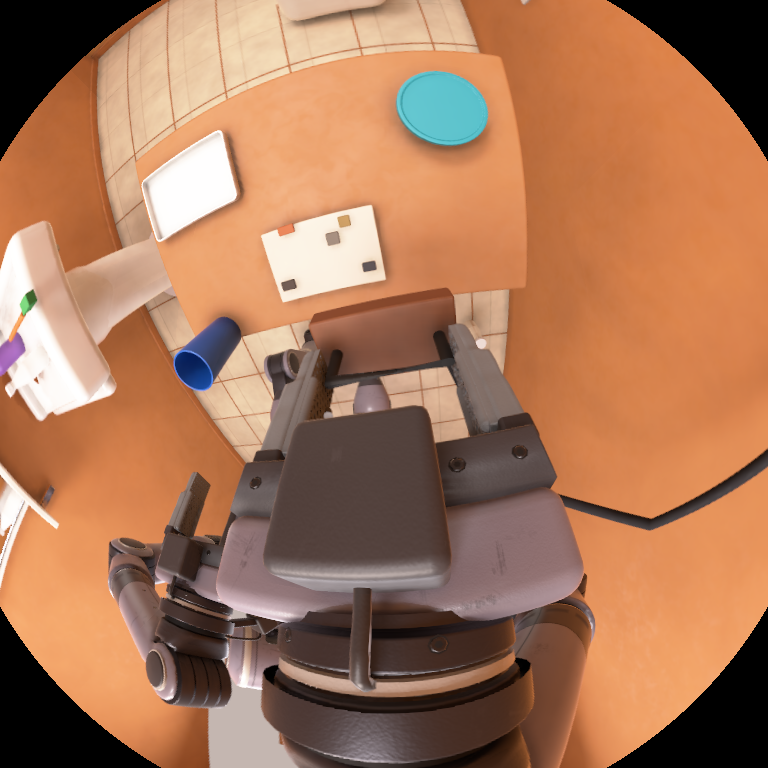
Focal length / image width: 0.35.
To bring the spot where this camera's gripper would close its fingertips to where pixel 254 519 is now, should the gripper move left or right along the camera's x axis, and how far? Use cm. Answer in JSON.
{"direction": "left", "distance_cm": 3.9}

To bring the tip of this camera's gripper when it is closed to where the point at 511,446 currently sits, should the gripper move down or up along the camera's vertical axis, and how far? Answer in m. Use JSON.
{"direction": "down", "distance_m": 0.033}

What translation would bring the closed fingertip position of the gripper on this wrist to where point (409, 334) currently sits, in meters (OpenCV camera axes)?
(0.013, -0.014, 0.004)

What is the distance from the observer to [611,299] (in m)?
0.496

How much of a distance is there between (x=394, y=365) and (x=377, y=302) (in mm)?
43

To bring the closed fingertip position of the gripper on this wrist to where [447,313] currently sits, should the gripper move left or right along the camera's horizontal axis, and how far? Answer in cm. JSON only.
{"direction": "right", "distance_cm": 3.6}

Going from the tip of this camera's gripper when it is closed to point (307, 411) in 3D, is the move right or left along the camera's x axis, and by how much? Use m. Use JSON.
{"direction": "left", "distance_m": 0.036}

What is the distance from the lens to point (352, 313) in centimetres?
15.4

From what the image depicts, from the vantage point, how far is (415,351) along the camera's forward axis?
169mm

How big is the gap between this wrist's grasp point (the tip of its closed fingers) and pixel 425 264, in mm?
261

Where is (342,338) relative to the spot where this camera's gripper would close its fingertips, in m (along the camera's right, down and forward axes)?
(-0.028, -0.012, 0.006)

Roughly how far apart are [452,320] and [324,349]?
82 mm

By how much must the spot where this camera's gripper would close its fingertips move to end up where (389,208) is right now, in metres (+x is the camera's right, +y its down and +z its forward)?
(0.005, -0.220, 0.150)

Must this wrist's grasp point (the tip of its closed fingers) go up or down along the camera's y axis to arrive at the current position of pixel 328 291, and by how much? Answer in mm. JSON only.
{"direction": "up", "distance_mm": 123}

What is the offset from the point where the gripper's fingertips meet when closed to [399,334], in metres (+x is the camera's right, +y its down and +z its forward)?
(0.007, -0.014, 0.004)

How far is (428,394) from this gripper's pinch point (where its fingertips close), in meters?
1.431

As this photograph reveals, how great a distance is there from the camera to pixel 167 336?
123.9cm

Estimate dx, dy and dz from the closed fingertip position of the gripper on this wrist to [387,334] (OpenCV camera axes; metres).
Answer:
(0.000, -0.014, 0.004)

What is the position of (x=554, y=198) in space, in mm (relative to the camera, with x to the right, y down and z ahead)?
(544, -592, 586)
